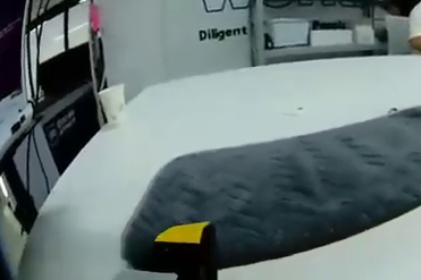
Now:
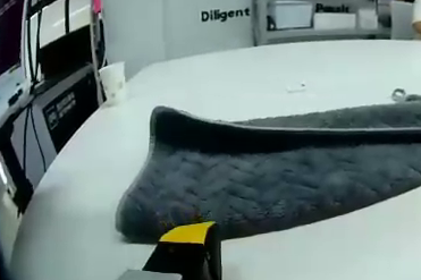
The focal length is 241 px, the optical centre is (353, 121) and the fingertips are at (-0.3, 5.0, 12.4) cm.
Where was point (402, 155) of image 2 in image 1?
[397, 178]
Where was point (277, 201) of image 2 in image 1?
[277, 229]
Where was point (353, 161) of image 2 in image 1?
[349, 186]
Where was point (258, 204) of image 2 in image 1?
[258, 233]
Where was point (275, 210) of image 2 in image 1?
[275, 238]
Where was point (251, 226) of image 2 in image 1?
[253, 253]
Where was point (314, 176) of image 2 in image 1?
[312, 203]
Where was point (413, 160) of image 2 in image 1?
[408, 183]
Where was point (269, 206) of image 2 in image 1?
[270, 235]
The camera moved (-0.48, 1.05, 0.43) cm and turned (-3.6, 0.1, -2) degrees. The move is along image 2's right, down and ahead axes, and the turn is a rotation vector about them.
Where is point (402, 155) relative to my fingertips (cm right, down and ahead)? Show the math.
In image 1: (397, 178)
Lens distortion: small
Without the rotation = (397, 178) rotated by (3.6, -0.1, 2) degrees = (394, 164)
Parallax in y = 164 − 155 = 9 px, too small to triangulate
Depth by eye ≈ 22.3 cm
Right of the camera ≈ 4.6 cm
Down from the camera ≈ 3.3 cm
Offset = (right, down, depth) − fingertips = (4.6, 3.3, 22.3) − (-0.3, 5.0, 12.4) = (4.9, -1.7, 9.9) cm
Between the fingers? no
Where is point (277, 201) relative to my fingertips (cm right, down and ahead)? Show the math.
In image 1: (277, 229)
Lens distortion: too large to triangulate
Depth by eye ≈ 16.2 cm
Right of the camera ≈ -5.5 cm
Down from the camera ≈ 5.8 cm
Offset = (right, down, depth) − fingertips = (-5.5, 5.8, 16.2) − (-0.3, 5.0, 12.4) = (-5.2, 0.8, 3.8) cm
Between the fingers? no
